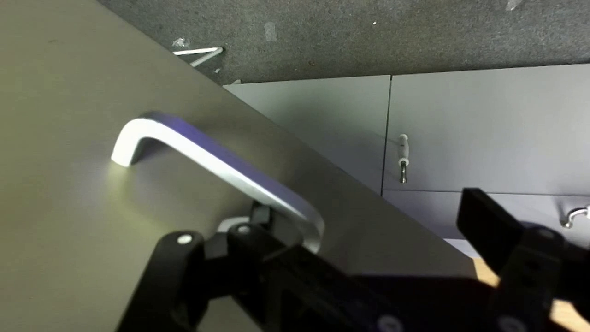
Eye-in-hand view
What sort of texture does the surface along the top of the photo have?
It has a rough, speckled texture.

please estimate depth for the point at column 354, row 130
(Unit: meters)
Maybe 0.787 metres.

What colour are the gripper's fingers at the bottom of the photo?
Black

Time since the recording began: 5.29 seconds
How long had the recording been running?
5.29 seconds

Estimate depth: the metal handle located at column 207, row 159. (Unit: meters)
0.125 metres, roughly.

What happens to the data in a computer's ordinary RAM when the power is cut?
The data is lost, because ordinary RAM needs power to keep it.

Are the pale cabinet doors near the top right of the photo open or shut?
The pale cabinet doors are shut.

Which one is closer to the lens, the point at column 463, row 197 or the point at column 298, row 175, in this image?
The point at column 463, row 197, it seems.

